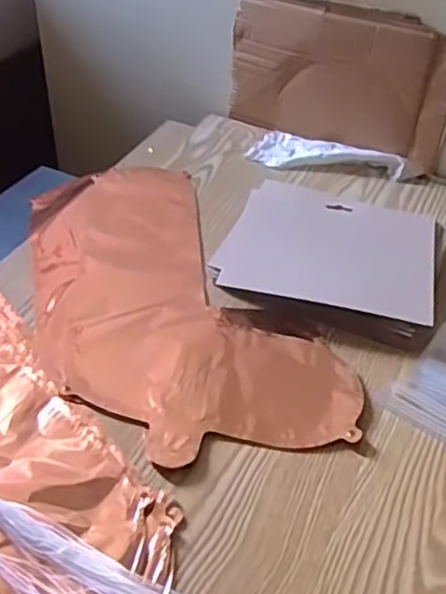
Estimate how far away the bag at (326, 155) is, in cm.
82.2
